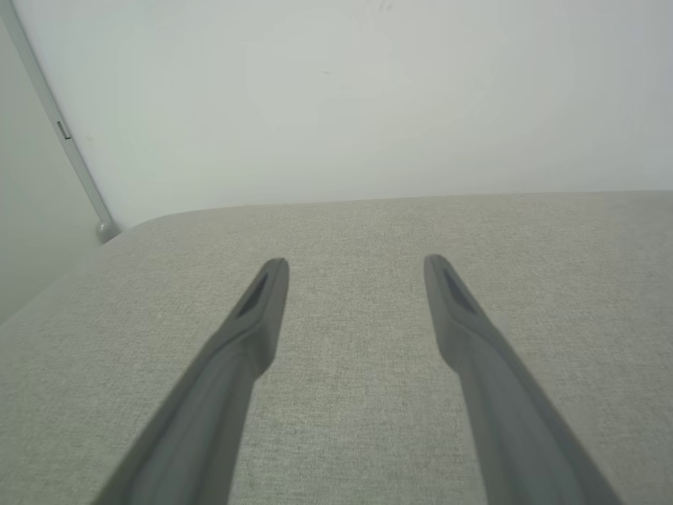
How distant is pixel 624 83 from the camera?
0.515m

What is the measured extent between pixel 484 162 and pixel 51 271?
34.90 inches

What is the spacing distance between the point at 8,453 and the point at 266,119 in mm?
587

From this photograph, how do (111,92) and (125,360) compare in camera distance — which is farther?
(111,92)

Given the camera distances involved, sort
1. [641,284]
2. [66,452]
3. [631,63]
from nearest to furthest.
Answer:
1. [66,452]
2. [641,284]
3. [631,63]

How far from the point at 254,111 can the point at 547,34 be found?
1.741 feet

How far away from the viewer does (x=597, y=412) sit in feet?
0.621

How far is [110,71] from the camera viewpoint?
670mm

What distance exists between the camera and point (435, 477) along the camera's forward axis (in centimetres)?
18.2

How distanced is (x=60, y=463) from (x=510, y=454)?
276 mm

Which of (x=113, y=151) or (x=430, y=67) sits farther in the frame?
(x=113, y=151)

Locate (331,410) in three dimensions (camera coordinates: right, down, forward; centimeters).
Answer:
(-0.2, 10.0, 22.1)

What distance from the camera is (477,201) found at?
44.3 centimetres

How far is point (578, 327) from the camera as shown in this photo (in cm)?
23.8

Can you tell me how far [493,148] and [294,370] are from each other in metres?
0.566

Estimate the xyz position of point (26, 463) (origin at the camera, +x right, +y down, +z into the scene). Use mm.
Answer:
(-194, 133, 225)

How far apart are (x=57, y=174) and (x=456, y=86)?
806 millimetres

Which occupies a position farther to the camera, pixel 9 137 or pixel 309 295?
pixel 9 137

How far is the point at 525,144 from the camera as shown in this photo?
23.65 inches

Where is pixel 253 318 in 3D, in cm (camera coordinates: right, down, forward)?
(-2.0, 1.6, 8.7)

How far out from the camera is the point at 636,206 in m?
0.381

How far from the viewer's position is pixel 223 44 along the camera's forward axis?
0.608 metres

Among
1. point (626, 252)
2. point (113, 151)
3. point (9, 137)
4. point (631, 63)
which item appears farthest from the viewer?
point (113, 151)
